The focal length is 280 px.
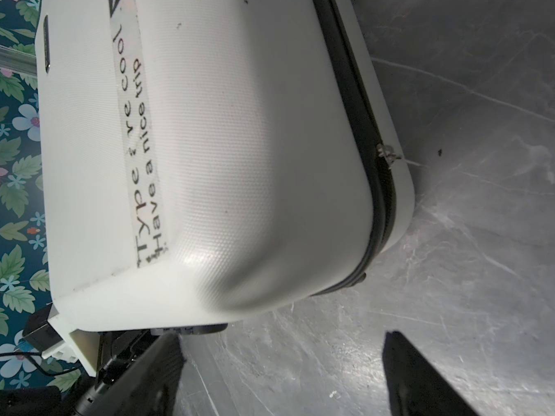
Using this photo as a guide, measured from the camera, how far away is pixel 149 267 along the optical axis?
11.4 cm

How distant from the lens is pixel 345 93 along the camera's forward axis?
5.32 inches

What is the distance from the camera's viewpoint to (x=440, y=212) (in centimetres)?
23.2

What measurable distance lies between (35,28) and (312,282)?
81.0 cm

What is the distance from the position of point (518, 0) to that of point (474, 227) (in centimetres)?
16.1

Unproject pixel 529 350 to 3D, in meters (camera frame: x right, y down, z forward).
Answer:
(0.173, 0.091, 0.196)

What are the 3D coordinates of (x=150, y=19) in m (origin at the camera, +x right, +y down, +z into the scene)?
(-0.053, -0.074, 0.110)

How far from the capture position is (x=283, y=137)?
0.093m

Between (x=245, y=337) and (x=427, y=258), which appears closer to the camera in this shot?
(x=427, y=258)

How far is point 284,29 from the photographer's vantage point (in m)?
0.109

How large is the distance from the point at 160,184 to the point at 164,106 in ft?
0.092

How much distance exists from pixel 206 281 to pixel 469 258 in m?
0.213

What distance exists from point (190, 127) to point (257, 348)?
348mm

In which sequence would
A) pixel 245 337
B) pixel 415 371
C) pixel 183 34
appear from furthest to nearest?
pixel 245 337
pixel 183 34
pixel 415 371

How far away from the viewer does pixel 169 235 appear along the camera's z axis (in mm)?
101

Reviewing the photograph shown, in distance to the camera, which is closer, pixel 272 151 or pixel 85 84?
pixel 272 151

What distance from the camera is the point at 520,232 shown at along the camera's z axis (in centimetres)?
19.7

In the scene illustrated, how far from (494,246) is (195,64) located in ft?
0.764

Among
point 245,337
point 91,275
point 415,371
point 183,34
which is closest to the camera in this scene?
point 415,371

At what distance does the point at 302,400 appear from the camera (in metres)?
0.330

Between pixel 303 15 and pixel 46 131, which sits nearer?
pixel 303 15

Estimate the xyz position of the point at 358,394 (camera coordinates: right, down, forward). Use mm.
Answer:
(79, 170, 283)

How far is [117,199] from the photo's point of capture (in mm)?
137
